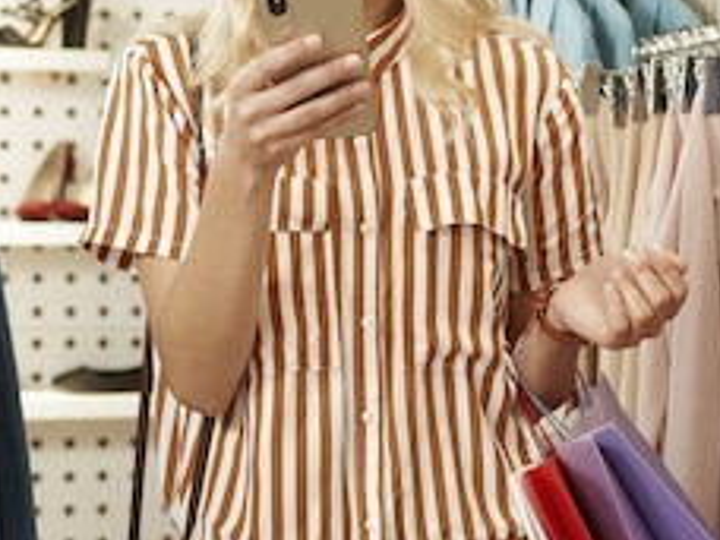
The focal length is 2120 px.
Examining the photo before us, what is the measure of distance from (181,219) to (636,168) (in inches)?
48.6

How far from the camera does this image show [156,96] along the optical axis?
1823 mm

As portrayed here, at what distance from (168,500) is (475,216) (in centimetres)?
40

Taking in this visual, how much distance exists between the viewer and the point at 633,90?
290 cm

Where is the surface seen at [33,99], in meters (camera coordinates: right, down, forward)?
(-0.79, -0.41, 5.13)

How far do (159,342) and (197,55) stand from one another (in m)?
0.25

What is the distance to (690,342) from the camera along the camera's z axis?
2.54 meters

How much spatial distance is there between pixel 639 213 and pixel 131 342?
2.56 m

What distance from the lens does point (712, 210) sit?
254cm

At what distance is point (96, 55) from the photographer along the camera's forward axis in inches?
194

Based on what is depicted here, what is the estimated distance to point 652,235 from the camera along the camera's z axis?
8.66ft

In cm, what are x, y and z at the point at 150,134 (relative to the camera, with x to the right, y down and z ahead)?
(-18, -12, 182)

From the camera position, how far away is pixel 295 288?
180 centimetres

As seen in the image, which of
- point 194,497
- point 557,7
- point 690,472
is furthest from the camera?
point 557,7

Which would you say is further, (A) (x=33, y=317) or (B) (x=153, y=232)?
(A) (x=33, y=317)

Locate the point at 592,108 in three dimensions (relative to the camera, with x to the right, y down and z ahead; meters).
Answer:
(0.34, -0.24, 3.09)

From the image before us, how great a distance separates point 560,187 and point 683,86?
2.57 ft

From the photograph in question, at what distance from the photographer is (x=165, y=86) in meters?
1.82

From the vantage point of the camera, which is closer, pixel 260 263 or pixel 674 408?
pixel 260 263

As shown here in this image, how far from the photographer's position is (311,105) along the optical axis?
1.64 metres

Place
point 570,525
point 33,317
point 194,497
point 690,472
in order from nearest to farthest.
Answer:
1. point 570,525
2. point 194,497
3. point 690,472
4. point 33,317

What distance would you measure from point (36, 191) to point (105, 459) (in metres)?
0.68

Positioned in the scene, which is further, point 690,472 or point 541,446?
point 690,472
